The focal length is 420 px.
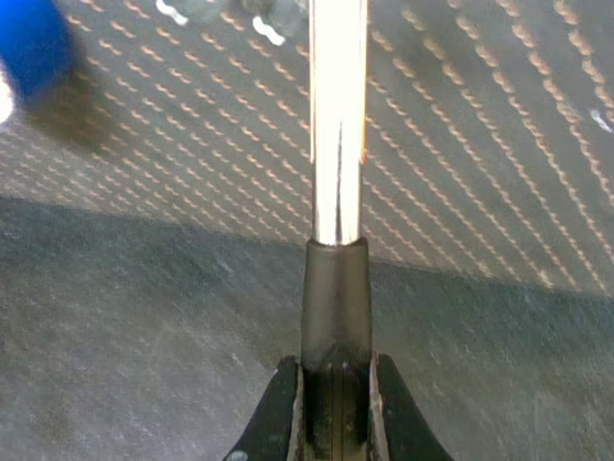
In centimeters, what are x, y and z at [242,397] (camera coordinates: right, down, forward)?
(-4.9, 12.8, 32.4)

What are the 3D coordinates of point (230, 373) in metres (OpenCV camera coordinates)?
(-0.059, 0.112, 0.333)

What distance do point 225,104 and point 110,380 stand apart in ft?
0.759

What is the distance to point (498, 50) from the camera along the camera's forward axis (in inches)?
7.90

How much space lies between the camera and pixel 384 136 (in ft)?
0.854

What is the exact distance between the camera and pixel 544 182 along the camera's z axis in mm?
262

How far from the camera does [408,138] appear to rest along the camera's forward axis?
25.8 centimetres

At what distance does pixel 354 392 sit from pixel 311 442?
1.5 centimetres

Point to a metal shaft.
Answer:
(337, 117)

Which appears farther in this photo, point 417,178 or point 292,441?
point 417,178

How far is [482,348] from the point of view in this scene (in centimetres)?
33.2

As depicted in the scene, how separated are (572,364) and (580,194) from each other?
14.9 cm

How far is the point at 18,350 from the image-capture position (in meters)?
0.350

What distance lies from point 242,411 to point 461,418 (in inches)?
6.54

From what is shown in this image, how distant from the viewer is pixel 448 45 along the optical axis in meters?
0.205

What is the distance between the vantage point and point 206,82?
257mm

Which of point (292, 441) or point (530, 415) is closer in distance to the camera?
point (292, 441)

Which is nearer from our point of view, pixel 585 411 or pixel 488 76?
pixel 488 76
